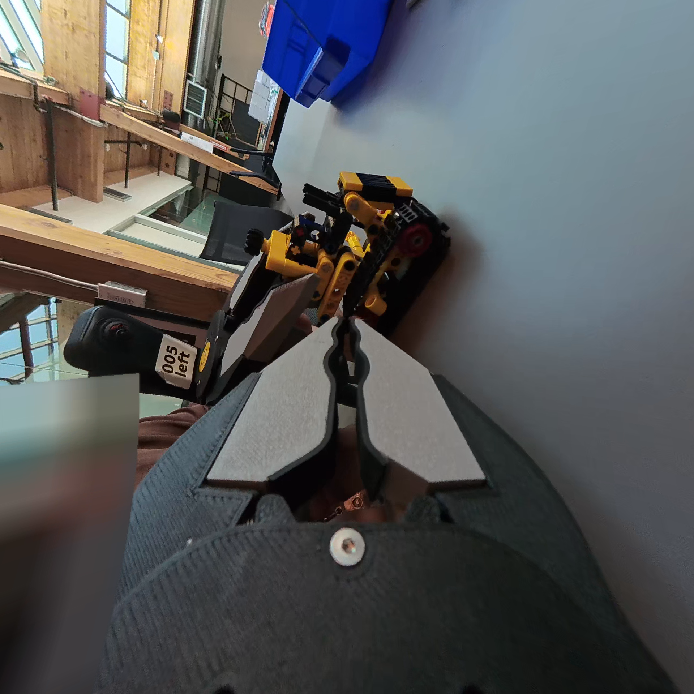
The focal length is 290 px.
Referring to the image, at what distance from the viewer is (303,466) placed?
68 millimetres

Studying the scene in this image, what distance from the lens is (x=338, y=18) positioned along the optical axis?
10.57 inches

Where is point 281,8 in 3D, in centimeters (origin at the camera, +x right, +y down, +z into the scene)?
(-8.8, -45.6, 39.1)

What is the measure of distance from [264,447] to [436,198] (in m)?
0.145

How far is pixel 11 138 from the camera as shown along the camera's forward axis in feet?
11.381

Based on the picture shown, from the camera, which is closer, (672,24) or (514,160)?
(672,24)

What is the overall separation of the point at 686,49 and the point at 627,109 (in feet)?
0.043

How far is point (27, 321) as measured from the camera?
13.017ft

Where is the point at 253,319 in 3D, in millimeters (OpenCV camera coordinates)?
(-54, -16, 168)

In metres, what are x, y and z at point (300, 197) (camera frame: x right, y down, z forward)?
(-0.081, -0.262, 0.511)

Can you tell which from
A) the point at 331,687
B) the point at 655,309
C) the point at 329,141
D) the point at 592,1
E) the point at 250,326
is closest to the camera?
the point at 331,687

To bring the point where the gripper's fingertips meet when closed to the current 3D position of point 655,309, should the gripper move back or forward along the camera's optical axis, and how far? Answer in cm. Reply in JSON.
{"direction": "back", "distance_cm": 8.6}

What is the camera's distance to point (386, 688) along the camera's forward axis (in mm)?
36

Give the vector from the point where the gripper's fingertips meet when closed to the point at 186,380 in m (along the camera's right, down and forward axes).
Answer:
(-0.130, 0.041, 0.084)

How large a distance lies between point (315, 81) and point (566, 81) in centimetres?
35.4

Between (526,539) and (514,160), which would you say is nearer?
(526,539)

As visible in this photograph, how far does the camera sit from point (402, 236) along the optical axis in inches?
5.02

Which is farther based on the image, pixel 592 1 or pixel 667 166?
pixel 592 1

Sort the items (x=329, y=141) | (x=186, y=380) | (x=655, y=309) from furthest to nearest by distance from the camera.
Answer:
(x=329, y=141), (x=186, y=380), (x=655, y=309)

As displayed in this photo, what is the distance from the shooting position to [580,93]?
93 millimetres

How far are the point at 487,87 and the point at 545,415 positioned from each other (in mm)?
148

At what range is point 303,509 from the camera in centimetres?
21.7

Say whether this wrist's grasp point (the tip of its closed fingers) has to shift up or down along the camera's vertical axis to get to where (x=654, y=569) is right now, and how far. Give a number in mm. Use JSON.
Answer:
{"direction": "down", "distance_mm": 59}

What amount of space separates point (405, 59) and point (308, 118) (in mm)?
500

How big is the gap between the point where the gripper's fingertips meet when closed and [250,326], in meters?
0.058

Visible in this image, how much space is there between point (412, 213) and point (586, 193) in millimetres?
59

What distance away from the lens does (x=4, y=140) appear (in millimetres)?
3381
